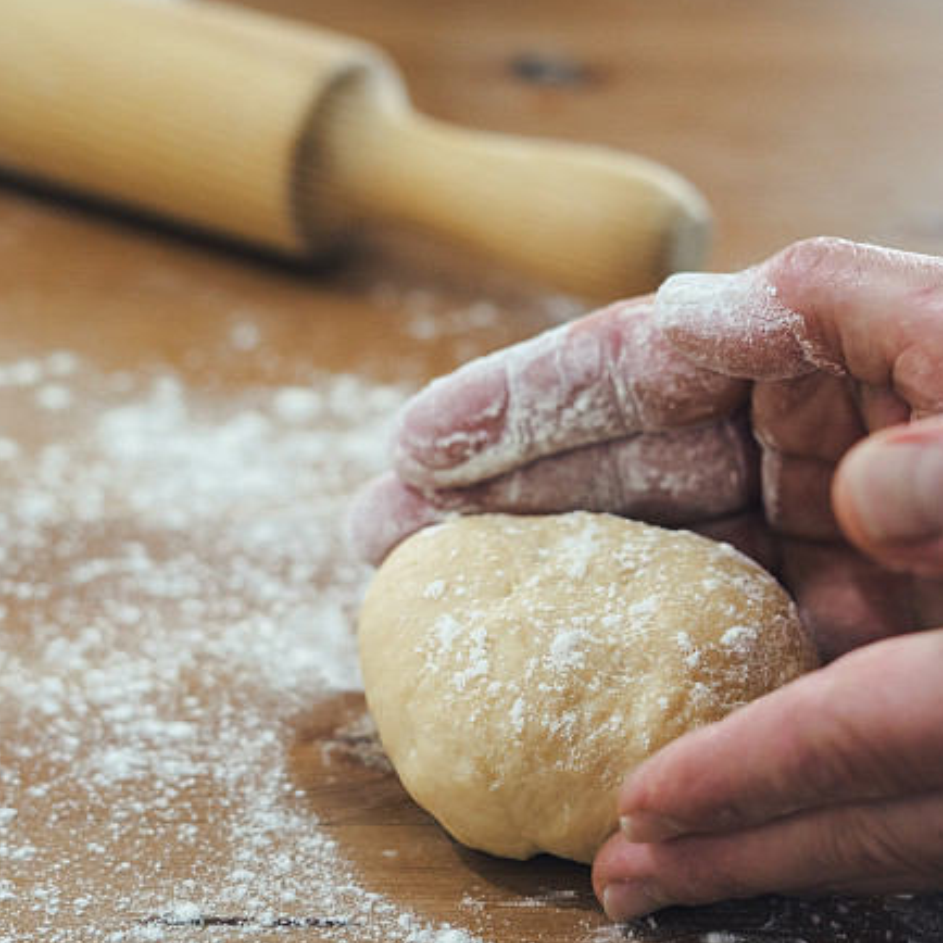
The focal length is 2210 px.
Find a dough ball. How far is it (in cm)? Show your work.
Position in the image: (559, 665)
Edge pixels: (376, 718), (789, 600)
Size in pixels = √((789 - 376)² + (718 - 600)²) = 430 px
Physical size ≈ 7.8 cm
Distance from the camera = focal length · physical size / size in pixels = 2210 · 7.8 / 430 = 40.1 cm
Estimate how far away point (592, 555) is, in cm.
41.7
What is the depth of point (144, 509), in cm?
49.8
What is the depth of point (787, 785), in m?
0.361
